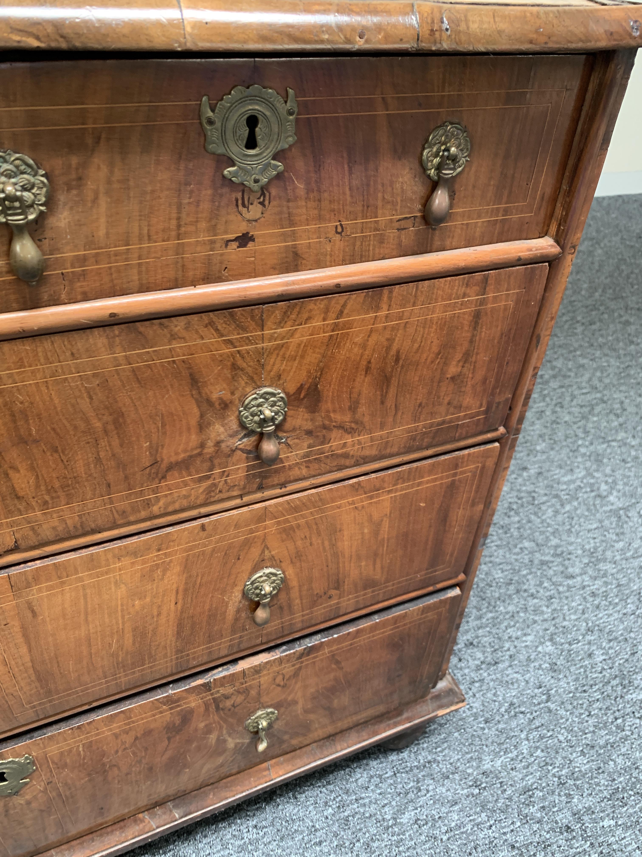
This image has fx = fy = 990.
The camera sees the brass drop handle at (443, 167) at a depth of 25.4 in.
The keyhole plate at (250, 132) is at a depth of 23.1 in.
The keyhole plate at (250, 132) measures 2.4 in across.
